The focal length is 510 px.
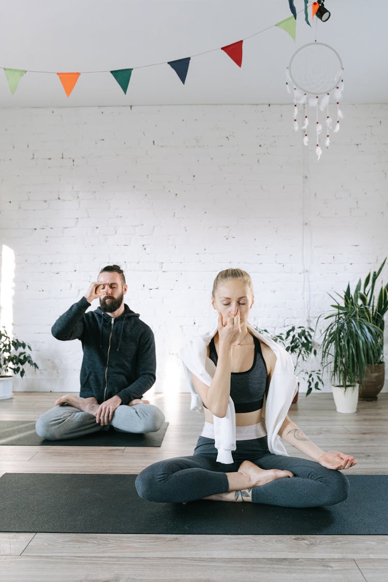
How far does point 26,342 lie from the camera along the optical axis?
473cm

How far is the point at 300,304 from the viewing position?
4.69m

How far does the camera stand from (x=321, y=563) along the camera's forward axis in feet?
4.79

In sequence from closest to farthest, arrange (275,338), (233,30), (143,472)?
(143,472) < (233,30) < (275,338)

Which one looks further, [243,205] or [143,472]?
[243,205]

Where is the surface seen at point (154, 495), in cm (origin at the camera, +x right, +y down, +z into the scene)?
(-14, 71, 178)

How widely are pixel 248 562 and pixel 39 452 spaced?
1.52m

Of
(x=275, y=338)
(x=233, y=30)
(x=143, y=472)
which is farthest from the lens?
(x=275, y=338)

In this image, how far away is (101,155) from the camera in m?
4.79

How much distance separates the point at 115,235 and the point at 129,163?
686 millimetres

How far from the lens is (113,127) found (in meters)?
4.80

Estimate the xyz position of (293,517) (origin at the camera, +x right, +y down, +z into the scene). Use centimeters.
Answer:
(34, 78, 176)

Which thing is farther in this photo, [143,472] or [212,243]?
[212,243]

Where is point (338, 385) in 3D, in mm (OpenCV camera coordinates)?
(1089, 712, 3867)

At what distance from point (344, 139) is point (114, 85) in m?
2.12

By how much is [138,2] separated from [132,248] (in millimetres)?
2147

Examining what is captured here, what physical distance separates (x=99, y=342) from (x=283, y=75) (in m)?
2.63

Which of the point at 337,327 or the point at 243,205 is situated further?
the point at 243,205

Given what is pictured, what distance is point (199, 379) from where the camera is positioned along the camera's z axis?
6.42ft

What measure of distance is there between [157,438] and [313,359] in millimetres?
2197

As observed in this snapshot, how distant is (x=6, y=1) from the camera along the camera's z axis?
3.04 metres

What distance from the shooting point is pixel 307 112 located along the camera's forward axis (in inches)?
184

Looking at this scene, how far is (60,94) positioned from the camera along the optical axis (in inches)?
178
